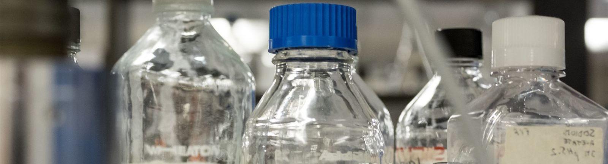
Operator: Pick the nearer of the white plastic cap near x=528, y=42 and the dark bottle cap near x=463, y=42. Reply in plain English.
Robot: The white plastic cap, by the look of it.
Operator: How long do you think the white plastic cap near x=528, y=42 is, in metres? Reply in plain English.
Robot: I'd guess 0.045 m.
Operator: how long the dark bottle cap near x=463, y=42 is, in metres? Reply in plain English.
Robot: I'd guess 0.035 m.
Operator: Determine the length of the bottle neck near x=313, y=60. Measure in metres. Reply in plain English.
Robot: Around 0.053 m, longest side.
